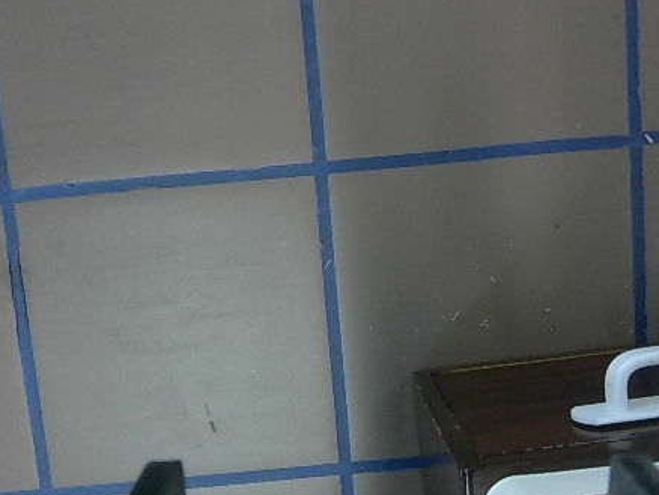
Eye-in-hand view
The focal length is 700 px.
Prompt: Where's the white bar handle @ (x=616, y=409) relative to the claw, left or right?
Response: right

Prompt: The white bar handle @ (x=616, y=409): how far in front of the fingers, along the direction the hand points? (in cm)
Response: approximately 21.5cm

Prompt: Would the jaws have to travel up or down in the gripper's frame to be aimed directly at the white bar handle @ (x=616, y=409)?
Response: down

